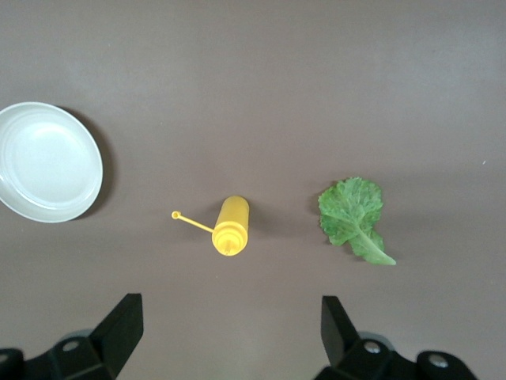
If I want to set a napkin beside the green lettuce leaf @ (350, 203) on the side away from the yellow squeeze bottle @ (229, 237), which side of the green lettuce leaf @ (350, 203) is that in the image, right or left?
Right.
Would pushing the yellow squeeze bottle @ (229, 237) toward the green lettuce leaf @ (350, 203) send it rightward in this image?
Yes.
